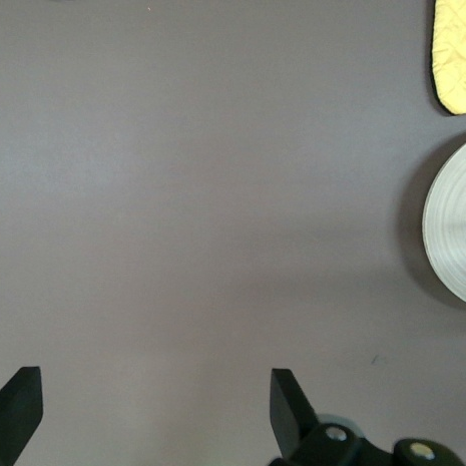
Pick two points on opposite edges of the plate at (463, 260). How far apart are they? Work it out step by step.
True size ≈ 22.9 cm
Edges: (460, 148), (460, 298)
Size in pixels = 298 - 148 = 150 px
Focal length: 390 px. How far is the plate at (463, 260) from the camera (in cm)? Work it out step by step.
Depth = focal length · true size / size in pixels = 390 · 22.9 / 150 = 59.5 cm
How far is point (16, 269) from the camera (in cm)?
66.0
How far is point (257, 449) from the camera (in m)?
0.695
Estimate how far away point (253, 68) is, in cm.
60.4
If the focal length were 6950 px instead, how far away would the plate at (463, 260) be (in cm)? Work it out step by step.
Depth = focal length · true size / size in pixels = 6950 · 22.9 / 150 = 1061.0 cm
